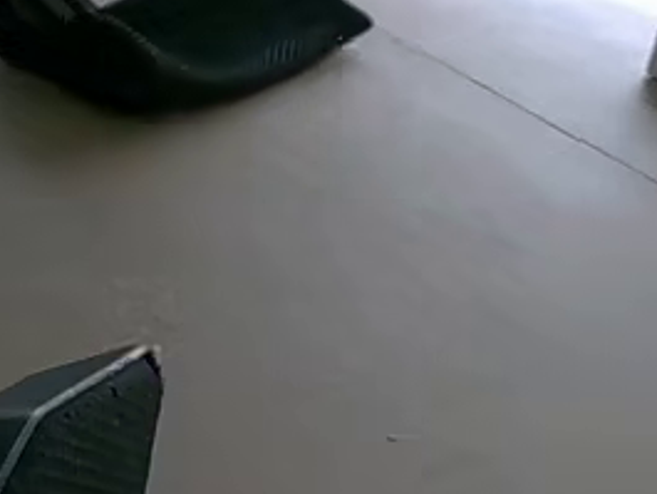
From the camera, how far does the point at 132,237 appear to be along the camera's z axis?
33.4cm

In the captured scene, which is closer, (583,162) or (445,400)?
(445,400)

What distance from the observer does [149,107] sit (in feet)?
1.347

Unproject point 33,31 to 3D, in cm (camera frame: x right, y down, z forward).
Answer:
(-11.9, -8.7, 41.6)

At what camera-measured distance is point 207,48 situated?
0.451m

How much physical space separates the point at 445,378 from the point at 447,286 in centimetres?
5.0

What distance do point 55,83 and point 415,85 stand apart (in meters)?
0.162

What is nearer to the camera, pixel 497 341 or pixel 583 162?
pixel 497 341

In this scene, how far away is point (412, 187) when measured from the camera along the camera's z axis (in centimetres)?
38.6

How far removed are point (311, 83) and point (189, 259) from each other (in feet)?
0.532

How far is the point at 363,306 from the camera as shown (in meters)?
0.313

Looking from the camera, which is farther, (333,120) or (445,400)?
(333,120)

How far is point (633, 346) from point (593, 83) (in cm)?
22.7

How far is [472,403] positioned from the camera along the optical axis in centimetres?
27.6

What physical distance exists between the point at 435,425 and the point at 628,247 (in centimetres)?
13.6

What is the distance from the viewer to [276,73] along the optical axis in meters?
0.453

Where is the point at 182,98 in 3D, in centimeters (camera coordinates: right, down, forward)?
(-5.9, -6.1, 41.4)

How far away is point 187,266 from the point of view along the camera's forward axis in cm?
32.3

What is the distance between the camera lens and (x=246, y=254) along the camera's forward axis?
0.333m

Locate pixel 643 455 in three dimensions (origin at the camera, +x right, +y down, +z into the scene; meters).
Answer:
(0.087, 0.057, 0.261)

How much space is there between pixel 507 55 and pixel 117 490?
1.514 ft
